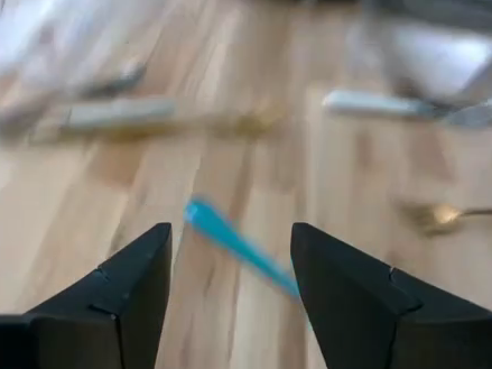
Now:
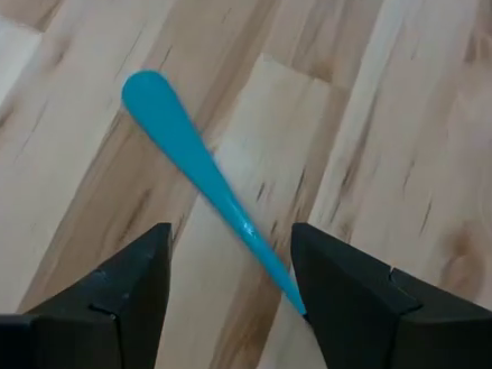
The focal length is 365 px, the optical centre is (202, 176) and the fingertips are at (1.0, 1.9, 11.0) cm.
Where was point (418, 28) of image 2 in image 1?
[329, 156]
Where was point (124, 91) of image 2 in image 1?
[185, 214]
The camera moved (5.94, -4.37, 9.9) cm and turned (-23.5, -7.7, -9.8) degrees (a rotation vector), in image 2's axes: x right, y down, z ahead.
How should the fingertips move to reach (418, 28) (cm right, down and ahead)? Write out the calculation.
In image 1: (329, 156)
Lens distortion: small
Without the rotation = (329, 156) rotated by (23.5, 7.7, 9.8) degrees = (421, 19)
Parallax in y = 19 - 28 = -9 px, too small to triangulate
Estimated depth ~ 17.0 cm
Right of the camera ~ 10.2 cm
Down from the camera ~ -7.0 cm
From the fingertips = (right, down, depth) - fingertips = (10.2, -7.0, 17.0) - (1.0, 1.9, 11.0) = (9.2, -8.9, 6.0) cm
Is that point where the fingertips would close? no
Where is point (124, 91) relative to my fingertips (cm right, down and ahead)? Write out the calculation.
In image 1: (185, 214)
Lens distortion: small
Without the rotation = (185, 214) rotated by (23.5, 7.7, 9.8) degrees = (242, 62)
Parallax in x = 242 - 124 = 118 px
Pixels from centre = 242 - 202 = 40 px
Depth = (focal length * move right - pixels from centre * move ahead) / parallax = (365 * 5.94 - 40 * 9.9) / 118 = (2168.1 - 396) / 118 = 1772.1 / 118 = 15.0 cm
Right of the camera = (x - centre x) * depth / focal length = (124 - 202) * 15.0 / 365 = -3.2 cm
Down from the camera = (y - centre y) * depth / focal length = (91 - 176) * 15.0 / 365 = -3.5 cm
From the fingertips = (right, down, depth) - fingertips = (-3.2, -3.5, 15.0) - (1.0, 1.9, 11.0) = (-4.2, -5.4, 4.0) cm
Is that point where the fingertips would close? no
